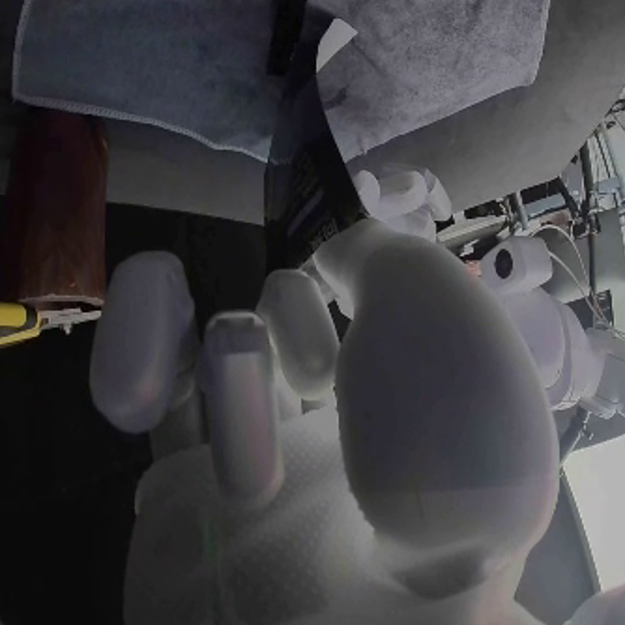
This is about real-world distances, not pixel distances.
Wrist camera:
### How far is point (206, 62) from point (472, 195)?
around 552 mm

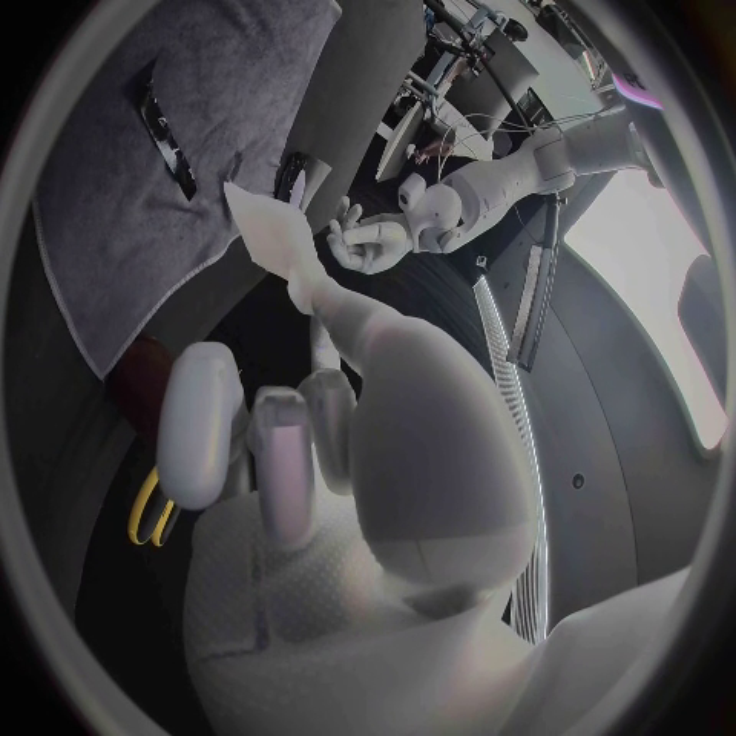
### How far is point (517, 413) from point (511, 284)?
around 1234 mm

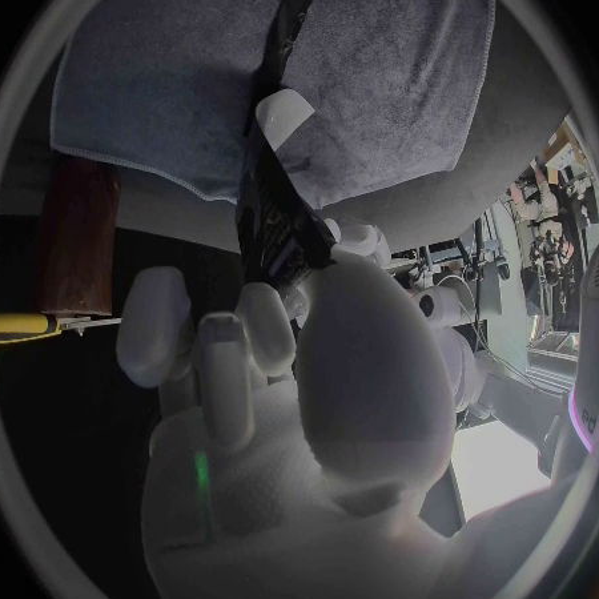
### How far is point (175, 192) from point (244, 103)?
around 132 mm

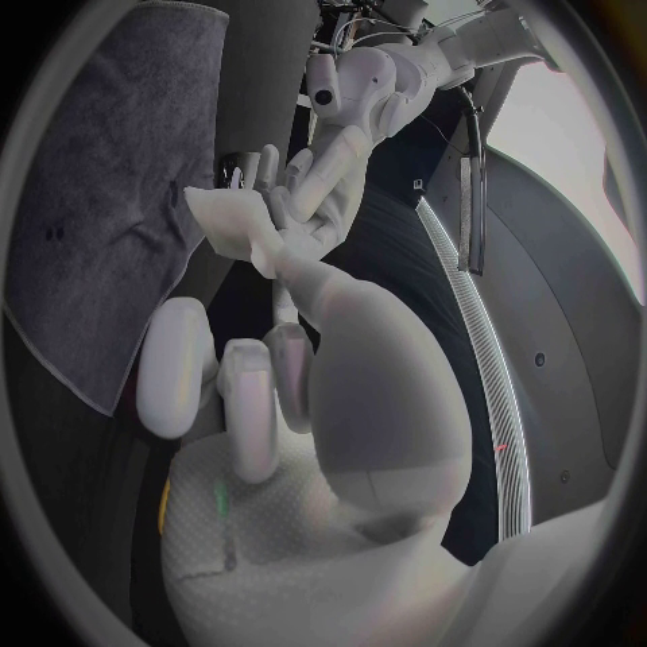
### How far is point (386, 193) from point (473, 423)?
around 2263 mm

